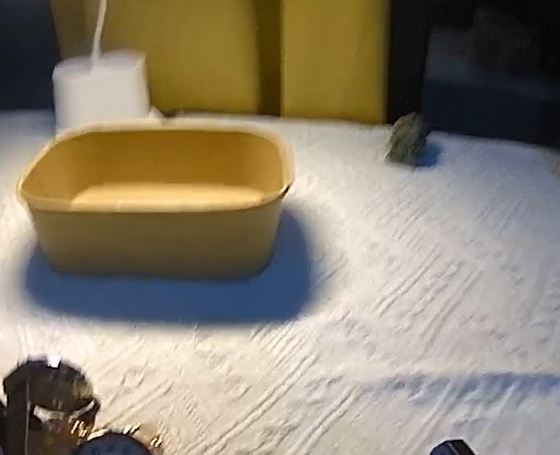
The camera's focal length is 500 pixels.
which of the spot at (308,63) and the tabletop at (368,401) does the camera see from farther away
Use a full sentence. Of the spot at (308,63) and the tabletop at (368,401), the one sitting further away is the spot at (308,63).
From this vantage point, how far off is the spot at (402,357)? Use a full sentence. The spot at (402,357) appears at a camera distance of 0.251 m.
What is the distance between the camera and the tub at (157,215)? Use a full sentence. The tub at (157,215) lies at roughly 0.261 m from the camera.
What is the true 3D distance from the jewelry at (35,450) to the tub at (157,215)? Use a full sentence. The 3D distance between the jewelry at (35,450) and the tub at (157,215) comes to 0.139 m.
what depth is the spot at (506,432) at
Use a full sentence. The picture puts the spot at (506,432) at a depth of 0.212 m.
Tell which is farther away: the jewelry at (35,450) or the spot at (290,9). Use a full sentence. Between the jewelry at (35,450) and the spot at (290,9), the object deeper in the scene is the spot at (290,9).
Does the camera see the spot at (186,302) from a shorter distance than the spot at (157,87)? (yes/no) Yes
Quick one: depth of the spot at (120,400)? Use a full sentence. The spot at (120,400) has a depth from the camera of 0.216 m.
